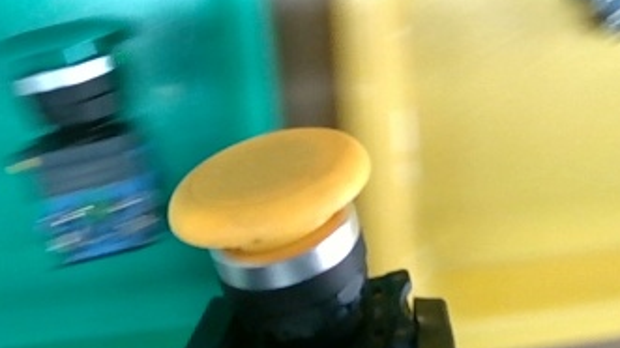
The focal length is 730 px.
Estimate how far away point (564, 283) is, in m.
0.287
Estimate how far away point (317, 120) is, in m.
0.274
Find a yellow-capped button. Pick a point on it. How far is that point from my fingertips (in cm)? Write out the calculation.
Where the fingertips would meet: at (331, 343), depth ~ 16.4 cm
Yellow-capped button: at (276, 188), depth ~ 14.0 cm
Ahead = object depth - fingertip depth = 14.0 - 16.4 = -2.4 cm
Right of the fingertips ~ -0.9 cm
Down from the fingertips ~ -3.9 cm
Straight-line distance = sqrt(ahead**2 + right**2 + down**2) = sqrt((-2.4)**2 + (-0.9)**2 + (-3.9)**2) = 4.7 cm
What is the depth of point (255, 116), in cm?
25.0
